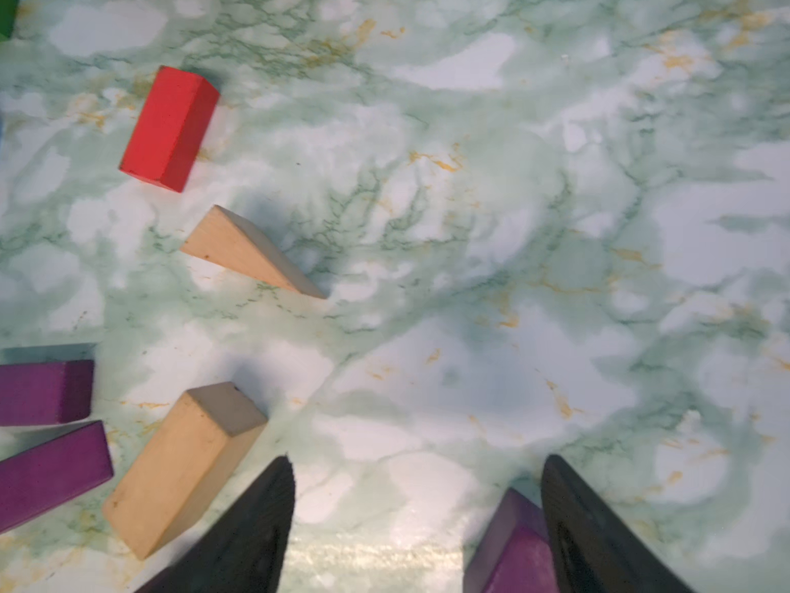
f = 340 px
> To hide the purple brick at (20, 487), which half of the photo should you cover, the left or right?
left
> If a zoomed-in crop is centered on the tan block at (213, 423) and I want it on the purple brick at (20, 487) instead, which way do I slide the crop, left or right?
left
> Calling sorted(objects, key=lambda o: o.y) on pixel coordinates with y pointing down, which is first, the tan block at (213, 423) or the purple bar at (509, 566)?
the tan block
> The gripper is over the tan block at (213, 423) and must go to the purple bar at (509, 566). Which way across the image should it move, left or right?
right
